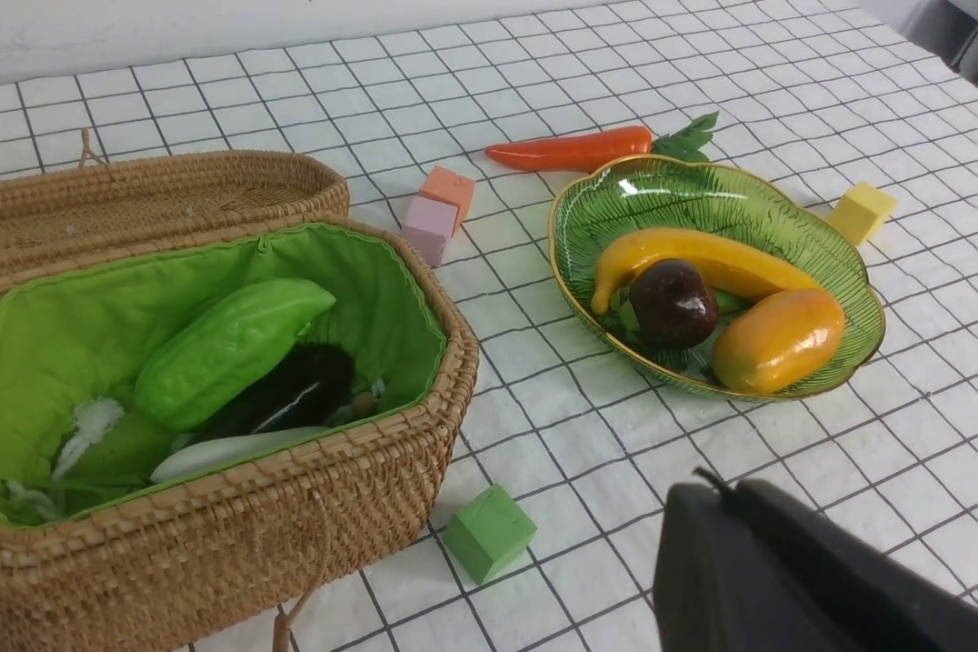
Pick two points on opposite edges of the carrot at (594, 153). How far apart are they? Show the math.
Physical span ~ 18.1 cm
Edge pixels: (507, 166), (711, 136)
Apparent span = sqrt((711 - 507)**2 + (166 - 136)**2) = 206 px
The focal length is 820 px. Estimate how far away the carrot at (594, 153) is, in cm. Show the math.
Depth = focal length * physical span / apparent span = 820 * 18.1 / 206 = 72.0 cm
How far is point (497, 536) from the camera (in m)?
0.452
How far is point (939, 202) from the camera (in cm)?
77.5
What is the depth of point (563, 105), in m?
0.807
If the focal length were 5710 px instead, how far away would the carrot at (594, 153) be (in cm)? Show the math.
Depth = focal length * physical span / apparent span = 5710 * 18.1 / 206 = 501.7 cm
